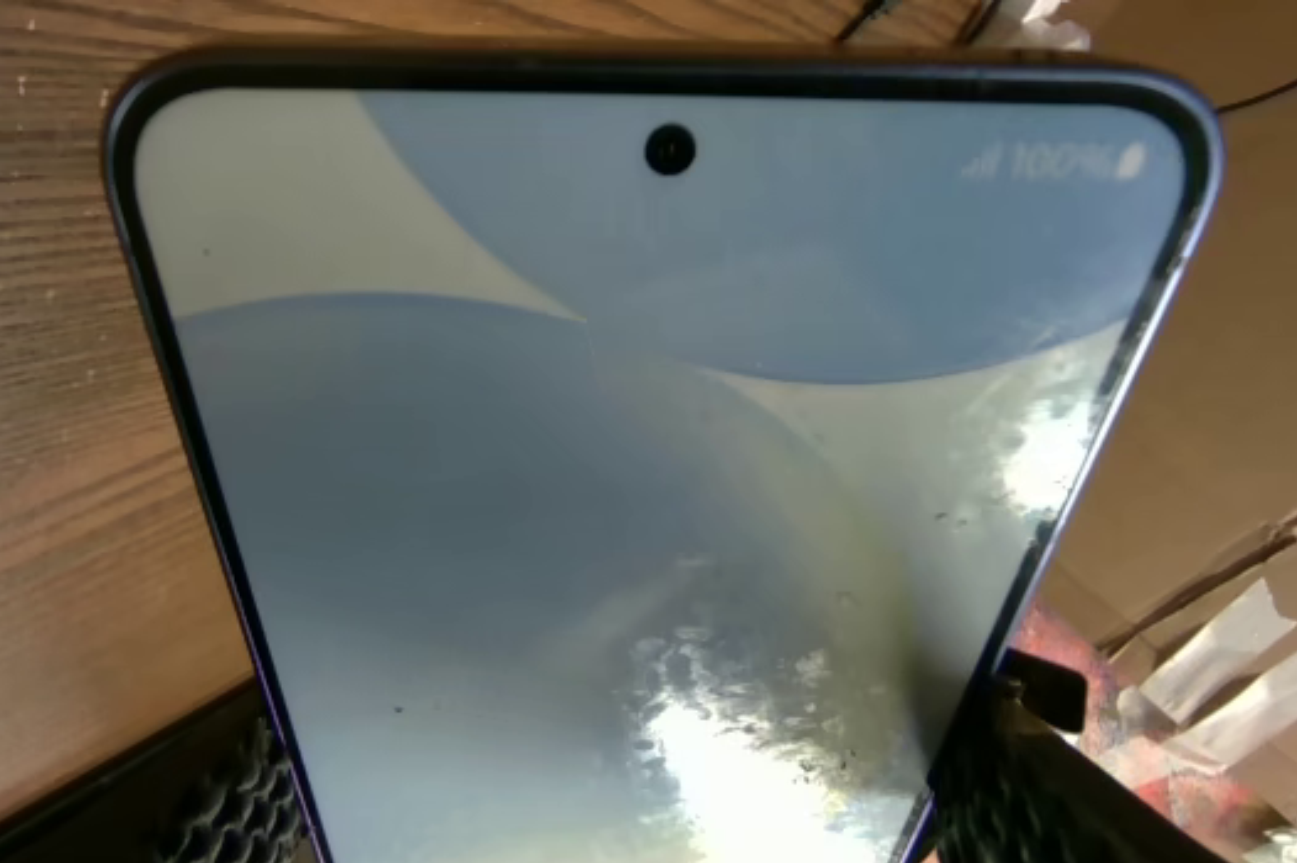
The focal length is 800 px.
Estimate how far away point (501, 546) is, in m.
0.074
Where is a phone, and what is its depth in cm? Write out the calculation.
Location: (649, 331)
Endpoints: (193, 466), (1086, 466)
Apparent size = 1086 − 193 = 893 px
Actual size ≈ 7.7 cm
Distance from the camera = focal length × actual size / apparent size = 800 × 7.7 / 893 = 6.9 cm
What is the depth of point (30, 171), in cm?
13.8
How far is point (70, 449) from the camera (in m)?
0.192
